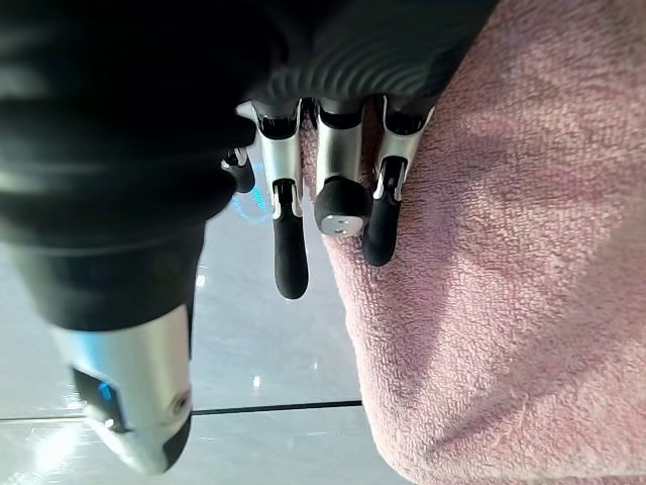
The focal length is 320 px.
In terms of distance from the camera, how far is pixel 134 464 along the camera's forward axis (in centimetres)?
8.1

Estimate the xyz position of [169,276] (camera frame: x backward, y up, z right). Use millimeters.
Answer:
(-58, -3, -25)

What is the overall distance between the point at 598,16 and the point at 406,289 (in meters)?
0.135

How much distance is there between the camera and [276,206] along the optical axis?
13.9cm

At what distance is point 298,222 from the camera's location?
0.461 ft

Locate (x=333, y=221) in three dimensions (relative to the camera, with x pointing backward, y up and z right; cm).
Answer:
(-12.3, 1.4, 1.0)

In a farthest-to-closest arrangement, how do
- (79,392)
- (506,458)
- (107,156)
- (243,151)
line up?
(506,458), (243,151), (79,392), (107,156)

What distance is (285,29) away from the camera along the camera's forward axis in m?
0.061

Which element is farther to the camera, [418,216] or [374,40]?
[418,216]

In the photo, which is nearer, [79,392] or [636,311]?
[79,392]

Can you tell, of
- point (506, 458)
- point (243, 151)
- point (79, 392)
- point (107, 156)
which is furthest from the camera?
point (506, 458)

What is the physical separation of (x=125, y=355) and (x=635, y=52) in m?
0.203

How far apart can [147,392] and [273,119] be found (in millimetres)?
90

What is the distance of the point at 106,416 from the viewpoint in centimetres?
6.8

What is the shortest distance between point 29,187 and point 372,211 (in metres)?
0.116

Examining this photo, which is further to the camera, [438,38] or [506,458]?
[506,458]

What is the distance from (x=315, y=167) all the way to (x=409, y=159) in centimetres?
3.8

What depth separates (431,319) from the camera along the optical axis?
6.07 inches

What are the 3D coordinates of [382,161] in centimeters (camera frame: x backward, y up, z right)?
(-13.0, 3.9, 3.1)

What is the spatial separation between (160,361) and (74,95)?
1.90 inches

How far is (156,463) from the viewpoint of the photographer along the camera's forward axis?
0.273 feet

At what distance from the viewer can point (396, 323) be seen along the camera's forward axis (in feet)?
0.514

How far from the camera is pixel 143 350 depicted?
6.2cm
